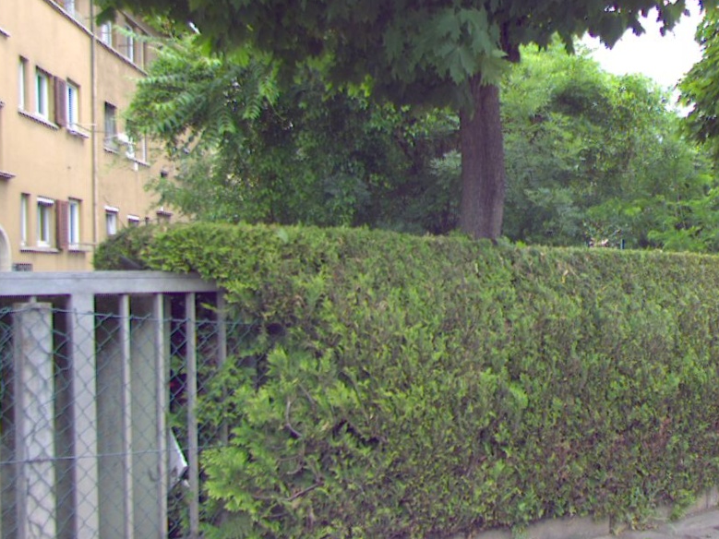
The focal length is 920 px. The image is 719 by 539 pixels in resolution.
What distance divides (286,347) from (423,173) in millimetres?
9871

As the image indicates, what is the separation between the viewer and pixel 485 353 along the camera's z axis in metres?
4.32

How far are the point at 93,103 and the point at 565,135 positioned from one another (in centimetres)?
1820

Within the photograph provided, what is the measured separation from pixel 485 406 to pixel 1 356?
7.01 feet

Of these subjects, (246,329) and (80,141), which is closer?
(246,329)

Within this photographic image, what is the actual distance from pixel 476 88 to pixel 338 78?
2.64ft

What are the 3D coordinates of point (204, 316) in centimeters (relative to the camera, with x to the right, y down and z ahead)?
(-63, 19, 379)

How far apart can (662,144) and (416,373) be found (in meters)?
10.0

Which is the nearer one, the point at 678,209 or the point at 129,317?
the point at 129,317

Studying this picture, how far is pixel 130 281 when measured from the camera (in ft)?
11.4

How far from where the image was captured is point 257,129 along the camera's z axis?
43.6 ft

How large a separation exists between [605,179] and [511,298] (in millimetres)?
9025

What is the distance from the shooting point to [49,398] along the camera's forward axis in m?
3.42

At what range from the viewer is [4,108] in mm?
20013

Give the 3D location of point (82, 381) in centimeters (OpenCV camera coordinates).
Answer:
(-99, 39, 336)

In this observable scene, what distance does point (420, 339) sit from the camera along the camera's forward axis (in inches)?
159

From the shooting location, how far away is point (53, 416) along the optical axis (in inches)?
136

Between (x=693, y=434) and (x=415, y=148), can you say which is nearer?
(x=693, y=434)

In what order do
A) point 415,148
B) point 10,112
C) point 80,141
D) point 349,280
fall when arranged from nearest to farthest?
point 349,280
point 415,148
point 10,112
point 80,141

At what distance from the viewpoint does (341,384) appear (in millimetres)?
3819

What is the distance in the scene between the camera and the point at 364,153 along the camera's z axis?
13.3 m

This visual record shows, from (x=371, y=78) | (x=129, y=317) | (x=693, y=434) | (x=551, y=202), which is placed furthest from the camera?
(x=551, y=202)

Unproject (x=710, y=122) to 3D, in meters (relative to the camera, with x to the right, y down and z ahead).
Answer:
(3.25, -1.31, 8.32)
